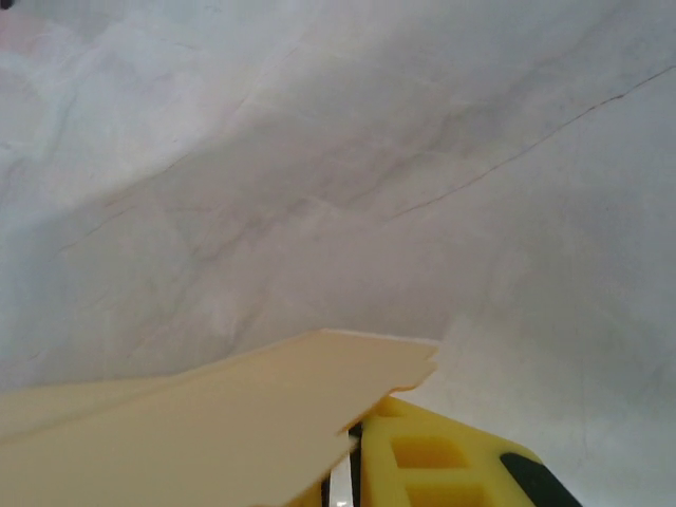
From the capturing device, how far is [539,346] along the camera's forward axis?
105mm

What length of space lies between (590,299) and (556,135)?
0.133 feet

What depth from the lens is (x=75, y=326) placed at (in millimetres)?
201

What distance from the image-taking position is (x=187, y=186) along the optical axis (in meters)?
0.161

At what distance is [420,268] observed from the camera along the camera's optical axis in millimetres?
118

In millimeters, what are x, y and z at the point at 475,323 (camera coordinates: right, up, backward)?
(39, -19, -112)

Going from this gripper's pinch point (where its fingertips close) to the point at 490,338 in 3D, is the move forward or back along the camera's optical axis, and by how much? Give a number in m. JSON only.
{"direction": "forward", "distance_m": 0.017}

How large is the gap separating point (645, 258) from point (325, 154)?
0.089 metres

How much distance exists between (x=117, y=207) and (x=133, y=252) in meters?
0.022

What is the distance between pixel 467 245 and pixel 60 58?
20.8 cm

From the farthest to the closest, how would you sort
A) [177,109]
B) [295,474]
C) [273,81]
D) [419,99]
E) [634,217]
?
1. [177,109]
2. [273,81]
3. [419,99]
4. [634,217]
5. [295,474]

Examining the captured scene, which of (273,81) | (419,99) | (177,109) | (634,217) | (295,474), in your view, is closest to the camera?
(295,474)

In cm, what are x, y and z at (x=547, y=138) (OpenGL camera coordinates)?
(5.3, 2.9, -10.2)

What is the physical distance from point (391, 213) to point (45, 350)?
201mm

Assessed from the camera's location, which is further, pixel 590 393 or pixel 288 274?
pixel 288 274

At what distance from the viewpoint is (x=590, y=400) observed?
100 mm

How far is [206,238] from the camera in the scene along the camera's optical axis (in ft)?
0.515

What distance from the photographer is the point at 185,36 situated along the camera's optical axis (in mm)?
158

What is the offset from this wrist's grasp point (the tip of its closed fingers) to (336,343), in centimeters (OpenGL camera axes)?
(0.0, 0.8, -3.4)

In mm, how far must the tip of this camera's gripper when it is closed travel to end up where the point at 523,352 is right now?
51

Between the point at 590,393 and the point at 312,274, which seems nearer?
the point at 590,393

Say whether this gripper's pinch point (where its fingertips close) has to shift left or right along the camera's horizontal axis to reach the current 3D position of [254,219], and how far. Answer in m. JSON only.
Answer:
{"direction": "left", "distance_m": 0.029}

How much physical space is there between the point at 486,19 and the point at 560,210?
5.3 cm

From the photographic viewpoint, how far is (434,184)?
0.115 meters

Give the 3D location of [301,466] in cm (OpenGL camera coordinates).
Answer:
(-0.5, -3.1, -6.0)

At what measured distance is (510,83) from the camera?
4.14 inches

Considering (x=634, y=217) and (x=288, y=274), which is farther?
(x=288, y=274)
